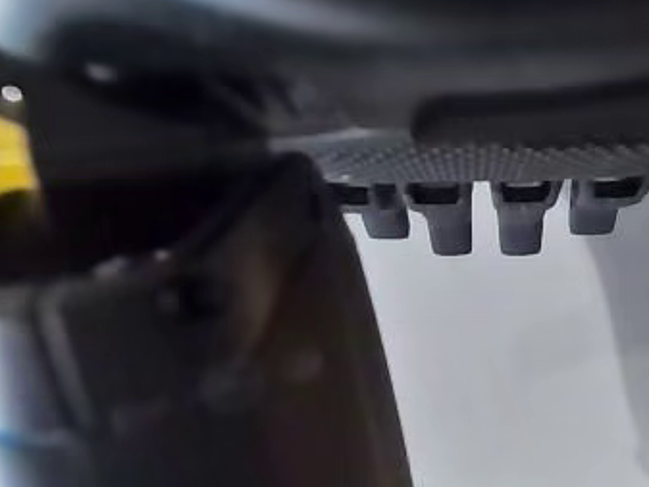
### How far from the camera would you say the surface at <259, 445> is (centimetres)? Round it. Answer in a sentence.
The camera is separated from the surface at <259, 445> by 6 cm.

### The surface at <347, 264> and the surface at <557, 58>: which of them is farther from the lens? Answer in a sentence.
In terms of distance to the camera, between the surface at <347, 264> and the surface at <557, 58> the larger belongs to the surface at <347, 264>.

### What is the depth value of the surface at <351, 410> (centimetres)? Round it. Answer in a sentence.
The distance from the camera to the surface at <351, 410> comes out to 7 cm.

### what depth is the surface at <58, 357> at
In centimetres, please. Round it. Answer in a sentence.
The distance from the camera to the surface at <58, 357> comes out to 6 cm.

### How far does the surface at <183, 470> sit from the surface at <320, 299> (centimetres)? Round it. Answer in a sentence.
In the real scene, the surface at <320, 299> and the surface at <183, 470> are separated by 2 cm, point to point.

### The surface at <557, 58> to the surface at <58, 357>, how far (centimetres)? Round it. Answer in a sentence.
Between the surface at <557, 58> and the surface at <58, 357>, the distance is 5 cm.

